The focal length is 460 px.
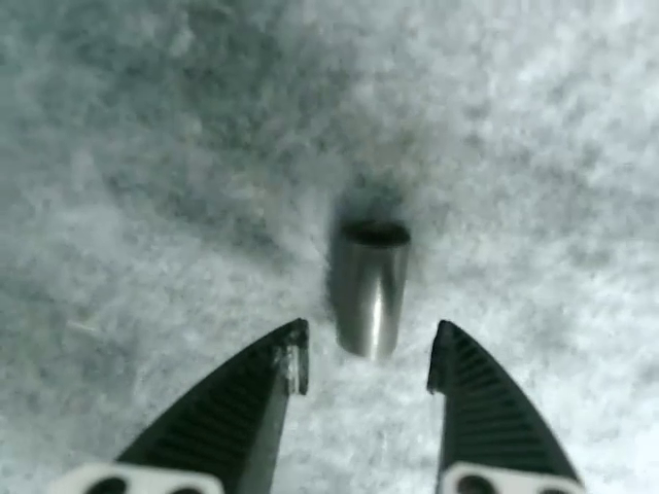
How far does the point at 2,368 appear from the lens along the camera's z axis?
147 millimetres

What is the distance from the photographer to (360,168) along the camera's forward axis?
119mm

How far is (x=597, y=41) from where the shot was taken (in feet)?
0.35

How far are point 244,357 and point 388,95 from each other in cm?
7.1

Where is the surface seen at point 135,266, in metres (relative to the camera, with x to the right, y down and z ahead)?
(-0.058, 0.005, 0.131)

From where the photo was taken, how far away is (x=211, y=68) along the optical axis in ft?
0.36

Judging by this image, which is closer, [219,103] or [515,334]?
[219,103]

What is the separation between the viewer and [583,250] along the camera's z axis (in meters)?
0.12

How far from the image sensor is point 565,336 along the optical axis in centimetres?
13.4

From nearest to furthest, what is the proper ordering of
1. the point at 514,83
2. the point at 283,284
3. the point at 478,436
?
the point at 478,436
the point at 514,83
the point at 283,284

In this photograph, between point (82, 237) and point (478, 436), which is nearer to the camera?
point (478, 436)

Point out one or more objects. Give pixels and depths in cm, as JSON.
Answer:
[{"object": "steel sleeve", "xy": [371, 279], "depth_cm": 12.1}]

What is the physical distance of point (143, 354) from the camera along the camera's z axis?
0.14m

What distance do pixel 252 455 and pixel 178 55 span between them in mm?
89

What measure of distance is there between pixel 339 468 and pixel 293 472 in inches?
0.65

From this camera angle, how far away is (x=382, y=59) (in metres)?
0.11

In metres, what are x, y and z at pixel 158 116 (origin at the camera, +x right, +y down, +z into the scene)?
(-0.045, -0.032, 0.115)

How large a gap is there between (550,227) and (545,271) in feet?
0.04
